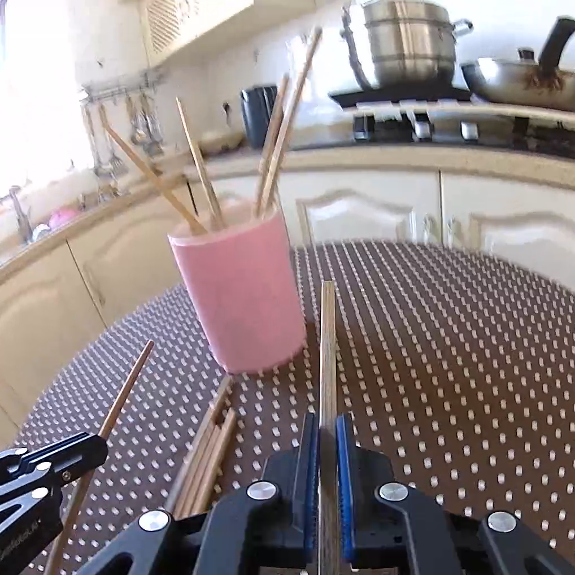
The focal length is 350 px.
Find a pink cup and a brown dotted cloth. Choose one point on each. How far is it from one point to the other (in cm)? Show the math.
Pink cup: at (235, 270), depth ≈ 21.9 cm
Brown dotted cloth: at (499, 392), depth ≈ 20.8 cm
Offset in the image plane ≈ 19.1 cm
Depth offset = 21.9 − 20.8 = 1.1 cm
Total distance = √(offset in the image plane² + depth offset²) = √(19.1² + 1.1²) = 19.1 cm
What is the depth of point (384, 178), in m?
0.61
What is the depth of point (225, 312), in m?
0.24
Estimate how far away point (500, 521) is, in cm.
6.5
